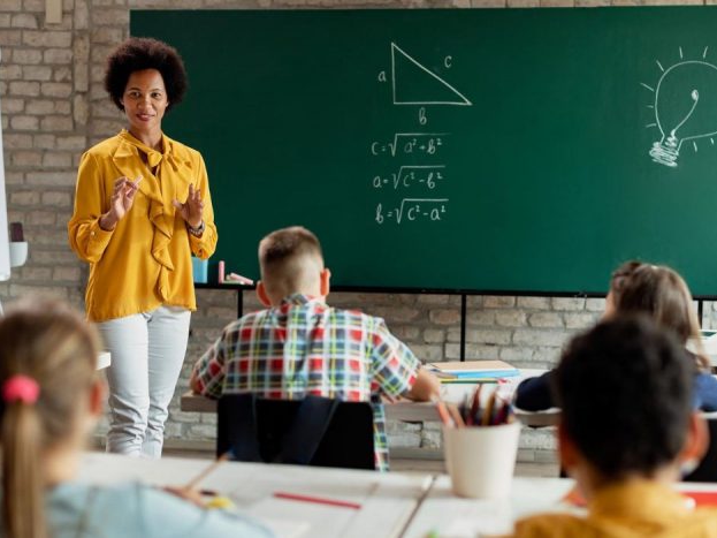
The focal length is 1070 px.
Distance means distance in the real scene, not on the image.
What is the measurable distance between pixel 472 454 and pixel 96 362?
737mm

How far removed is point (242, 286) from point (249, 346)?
2.68m

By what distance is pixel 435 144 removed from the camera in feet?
17.1

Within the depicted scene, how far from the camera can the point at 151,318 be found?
3845 mm

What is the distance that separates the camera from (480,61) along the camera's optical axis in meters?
5.18

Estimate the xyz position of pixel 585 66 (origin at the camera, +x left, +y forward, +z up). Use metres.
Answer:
(-1.09, 5.11, 0.98)

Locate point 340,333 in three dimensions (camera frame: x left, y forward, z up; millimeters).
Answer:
(44, 2527, -153)

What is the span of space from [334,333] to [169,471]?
58 cm

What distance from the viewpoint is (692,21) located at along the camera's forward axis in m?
5.05

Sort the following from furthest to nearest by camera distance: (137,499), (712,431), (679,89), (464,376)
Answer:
(679,89), (464,376), (712,431), (137,499)

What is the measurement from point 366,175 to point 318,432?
9.86 feet

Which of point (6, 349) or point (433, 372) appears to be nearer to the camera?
point (6, 349)

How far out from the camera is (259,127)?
5.33 m

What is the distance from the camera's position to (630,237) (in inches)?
200

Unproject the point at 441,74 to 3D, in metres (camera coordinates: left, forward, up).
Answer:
(-0.41, 5.20, 0.95)

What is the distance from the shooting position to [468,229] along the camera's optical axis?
520 centimetres

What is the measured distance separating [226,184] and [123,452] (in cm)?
192

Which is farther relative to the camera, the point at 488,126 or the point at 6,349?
the point at 488,126

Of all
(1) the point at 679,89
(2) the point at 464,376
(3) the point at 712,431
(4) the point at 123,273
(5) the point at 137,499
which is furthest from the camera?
(1) the point at 679,89

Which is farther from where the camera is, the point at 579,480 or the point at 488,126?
the point at 488,126

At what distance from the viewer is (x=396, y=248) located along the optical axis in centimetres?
525

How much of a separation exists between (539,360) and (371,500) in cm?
374

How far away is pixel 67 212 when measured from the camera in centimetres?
578
